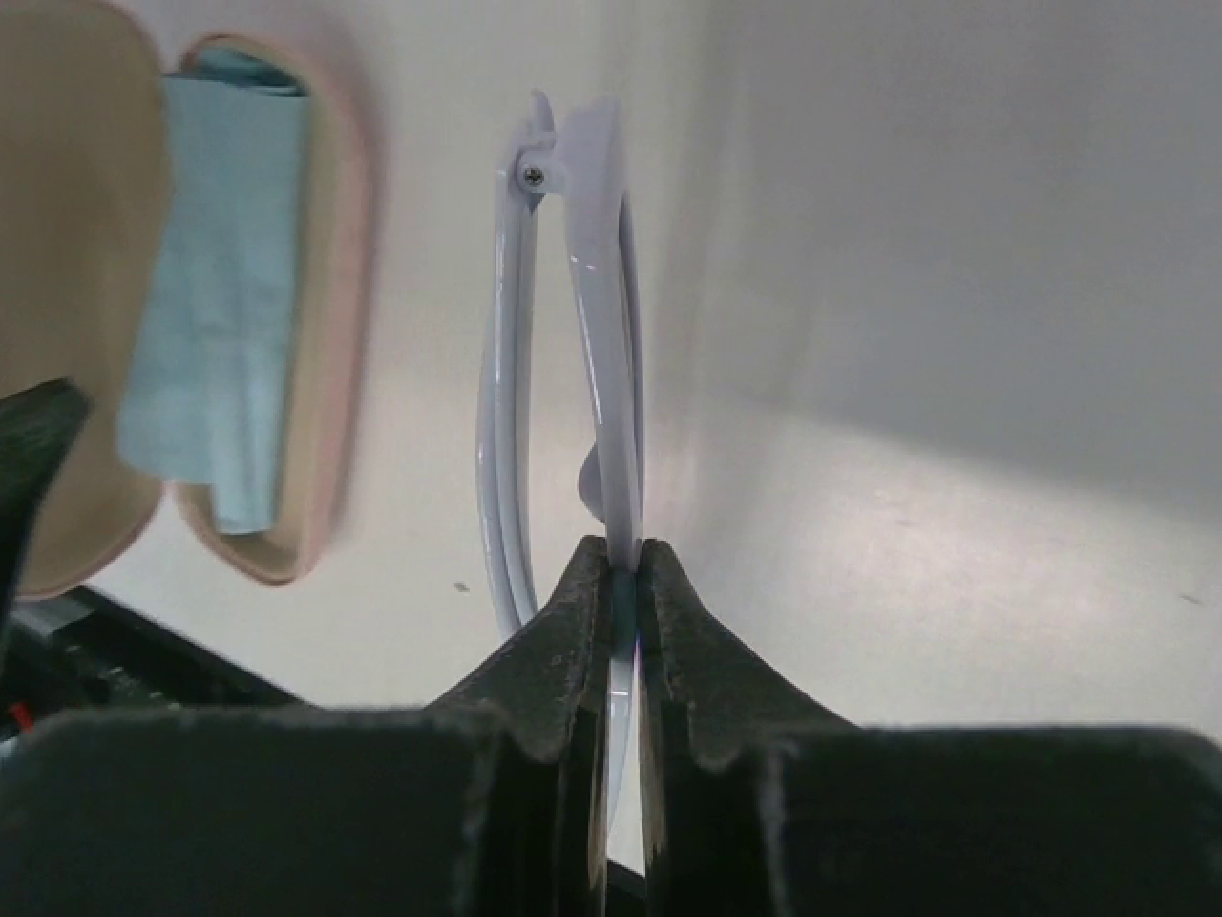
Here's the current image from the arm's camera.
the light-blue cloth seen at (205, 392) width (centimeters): 3.9
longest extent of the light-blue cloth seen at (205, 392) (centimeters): 12.7
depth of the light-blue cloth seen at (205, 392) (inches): 9.6
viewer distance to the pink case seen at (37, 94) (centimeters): 19.0
